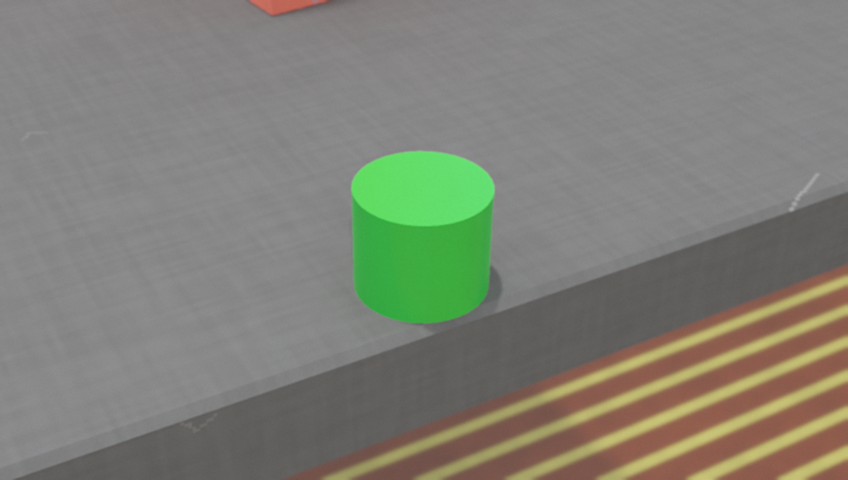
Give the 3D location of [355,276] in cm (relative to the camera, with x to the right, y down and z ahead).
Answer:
(-1.5, 0.8, 26.4)

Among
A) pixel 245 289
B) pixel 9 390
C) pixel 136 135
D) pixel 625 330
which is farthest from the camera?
pixel 136 135

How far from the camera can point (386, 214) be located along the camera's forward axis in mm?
246

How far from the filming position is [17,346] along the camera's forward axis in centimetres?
24.9

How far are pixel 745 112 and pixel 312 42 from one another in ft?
0.448

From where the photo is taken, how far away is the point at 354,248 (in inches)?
10.24

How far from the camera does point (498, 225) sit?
290 millimetres

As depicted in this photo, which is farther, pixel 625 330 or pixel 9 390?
pixel 625 330

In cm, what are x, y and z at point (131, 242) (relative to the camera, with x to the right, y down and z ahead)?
(-7.0, 0.1, 28.2)

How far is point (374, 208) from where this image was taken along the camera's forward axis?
9.77 inches

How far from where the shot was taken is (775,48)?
0.379 meters

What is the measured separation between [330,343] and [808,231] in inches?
5.40

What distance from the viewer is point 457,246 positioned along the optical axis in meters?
0.248

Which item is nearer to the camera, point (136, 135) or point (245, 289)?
point (245, 289)

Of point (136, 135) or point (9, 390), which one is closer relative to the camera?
point (9, 390)

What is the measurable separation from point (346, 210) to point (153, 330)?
63 millimetres

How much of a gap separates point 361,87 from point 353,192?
0.104 metres

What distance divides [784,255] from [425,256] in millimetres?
114

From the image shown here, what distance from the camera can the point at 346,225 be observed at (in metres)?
0.289

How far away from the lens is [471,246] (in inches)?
9.87

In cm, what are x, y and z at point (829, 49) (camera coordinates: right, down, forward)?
(13.1, -6.1, 37.9)

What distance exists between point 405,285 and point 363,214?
1.8 centimetres

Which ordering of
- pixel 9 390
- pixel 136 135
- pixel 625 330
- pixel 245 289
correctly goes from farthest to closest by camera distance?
pixel 136 135 > pixel 625 330 > pixel 245 289 > pixel 9 390
